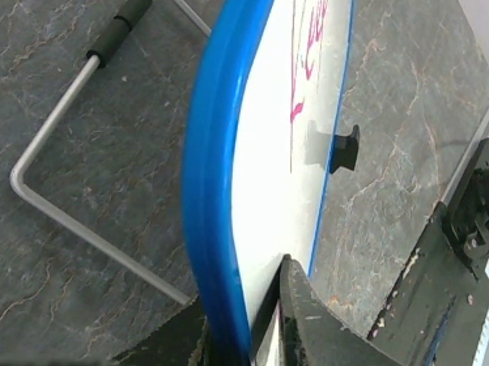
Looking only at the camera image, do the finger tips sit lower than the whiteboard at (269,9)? yes
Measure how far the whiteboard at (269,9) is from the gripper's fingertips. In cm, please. around 9.1 cm
